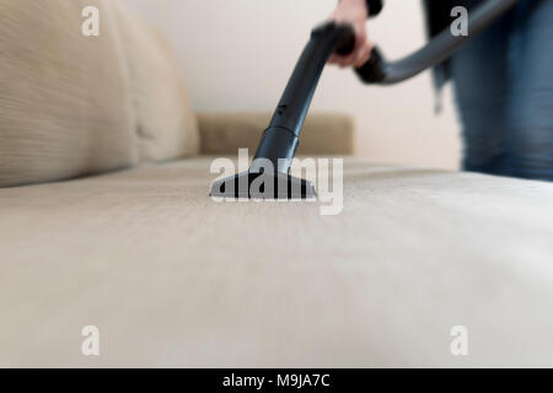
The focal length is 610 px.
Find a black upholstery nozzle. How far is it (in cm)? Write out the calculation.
Position in the image: (288, 125)
Edges: (254, 197), (336, 25)
Size in pixels = sqrt((336 - 254)^2 + (197 - 25)^2) = 191 px
Real size: about 25.5 cm
Depth = focal length * real size / size in pixels = 610 * 25.5 / 191 = 81.4 cm
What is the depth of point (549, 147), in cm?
110.7
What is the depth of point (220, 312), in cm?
53.6
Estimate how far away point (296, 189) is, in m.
0.765
